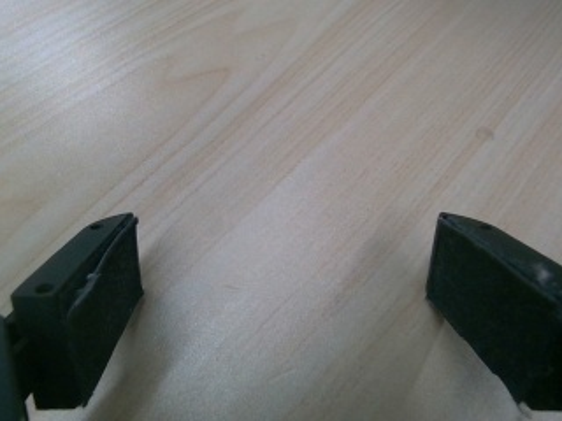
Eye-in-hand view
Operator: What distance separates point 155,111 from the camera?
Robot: The depth is 133 mm.
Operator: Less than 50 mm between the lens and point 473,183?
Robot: no
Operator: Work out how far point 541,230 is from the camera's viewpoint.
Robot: Close to 122 mm.
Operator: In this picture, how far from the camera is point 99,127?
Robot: 128 mm, roughly.
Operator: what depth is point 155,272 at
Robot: 105 mm or so.
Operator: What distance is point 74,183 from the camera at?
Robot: Maybe 116 mm.
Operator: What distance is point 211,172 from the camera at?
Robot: 122 mm.
